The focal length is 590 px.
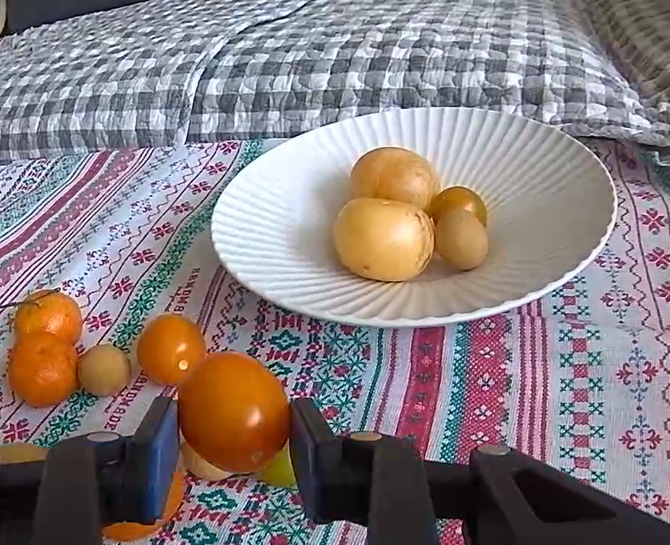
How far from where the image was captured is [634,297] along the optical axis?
0.267m

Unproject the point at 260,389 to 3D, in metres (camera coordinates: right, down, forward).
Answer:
(-0.018, 0.029, 0.144)

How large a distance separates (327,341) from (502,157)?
164mm

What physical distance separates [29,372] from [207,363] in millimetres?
153

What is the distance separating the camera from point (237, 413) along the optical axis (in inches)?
5.45

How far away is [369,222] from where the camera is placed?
10.81 inches

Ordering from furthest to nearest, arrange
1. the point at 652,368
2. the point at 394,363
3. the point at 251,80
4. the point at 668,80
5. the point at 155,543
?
1. the point at 251,80
2. the point at 668,80
3. the point at 394,363
4. the point at 652,368
5. the point at 155,543

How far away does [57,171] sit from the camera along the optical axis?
495mm

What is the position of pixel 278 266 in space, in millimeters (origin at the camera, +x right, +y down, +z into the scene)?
(-27, -3, 285)

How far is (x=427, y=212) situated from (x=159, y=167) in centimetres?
24.1

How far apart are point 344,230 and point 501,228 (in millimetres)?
93

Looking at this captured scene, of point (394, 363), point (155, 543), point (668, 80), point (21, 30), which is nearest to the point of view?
point (155, 543)

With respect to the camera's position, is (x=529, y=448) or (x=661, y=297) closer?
(x=529, y=448)

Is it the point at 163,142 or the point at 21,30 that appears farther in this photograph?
the point at 21,30

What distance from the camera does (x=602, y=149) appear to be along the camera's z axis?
0.376m

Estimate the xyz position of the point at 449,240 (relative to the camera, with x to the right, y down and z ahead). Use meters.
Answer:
(0.056, -0.015, 0.284)

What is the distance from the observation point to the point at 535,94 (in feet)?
1.245

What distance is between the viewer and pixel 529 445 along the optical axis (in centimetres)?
21.3

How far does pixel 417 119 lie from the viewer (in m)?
0.383

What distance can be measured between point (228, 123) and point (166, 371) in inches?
10.56

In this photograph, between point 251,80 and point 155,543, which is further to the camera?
point 251,80

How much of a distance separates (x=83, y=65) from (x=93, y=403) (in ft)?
1.401

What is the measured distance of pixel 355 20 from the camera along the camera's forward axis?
526 mm
